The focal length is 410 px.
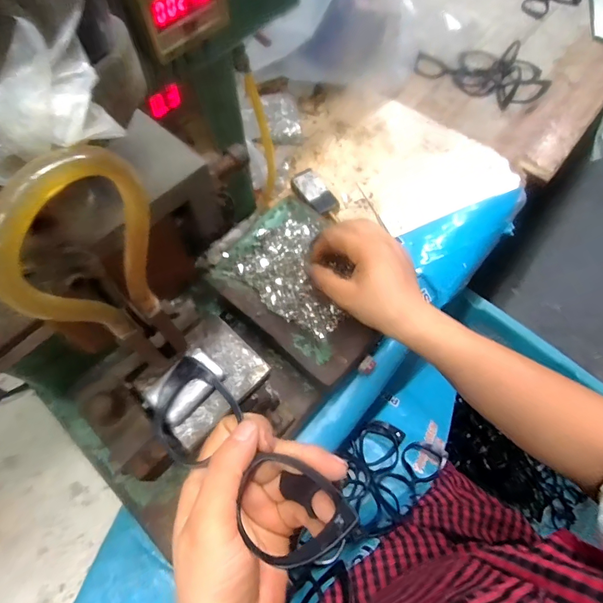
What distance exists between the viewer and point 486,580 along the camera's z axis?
294 millimetres

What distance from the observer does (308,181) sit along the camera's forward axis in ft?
2.000

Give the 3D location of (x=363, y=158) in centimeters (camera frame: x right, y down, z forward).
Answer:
(10.7, -24.7, 69.1)

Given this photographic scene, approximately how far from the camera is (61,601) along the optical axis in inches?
16.00

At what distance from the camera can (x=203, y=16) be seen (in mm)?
201

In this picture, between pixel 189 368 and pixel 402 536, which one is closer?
pixel 189 368

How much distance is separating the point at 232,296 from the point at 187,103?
0.689 feet

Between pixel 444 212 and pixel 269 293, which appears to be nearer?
pixel 269 293

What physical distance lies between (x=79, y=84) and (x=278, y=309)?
34.8cm

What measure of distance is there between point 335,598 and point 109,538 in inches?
9.33

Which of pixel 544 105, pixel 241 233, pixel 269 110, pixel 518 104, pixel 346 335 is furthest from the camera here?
pixel 544 105

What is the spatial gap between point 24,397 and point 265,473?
38.9 centimetres

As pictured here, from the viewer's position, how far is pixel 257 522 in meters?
0.259

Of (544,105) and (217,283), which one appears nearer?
(217,283)

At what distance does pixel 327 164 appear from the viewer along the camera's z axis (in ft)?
2.172

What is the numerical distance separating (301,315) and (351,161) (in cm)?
35.2

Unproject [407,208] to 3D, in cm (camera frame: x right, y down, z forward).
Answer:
(16.7, -14.7, 63.5)

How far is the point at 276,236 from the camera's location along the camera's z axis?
0.487m

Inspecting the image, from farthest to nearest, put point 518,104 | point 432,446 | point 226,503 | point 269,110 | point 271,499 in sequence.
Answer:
1. point 518,104
2. point 269,110
3. point 432,446
4. point 271,499
5. point 226,503

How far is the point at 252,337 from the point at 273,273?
0.077m

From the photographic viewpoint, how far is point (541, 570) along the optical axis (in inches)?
10.56

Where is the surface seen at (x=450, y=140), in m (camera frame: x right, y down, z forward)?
(0.271, -0.295, 0.731)

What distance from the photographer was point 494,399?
377 millimetres
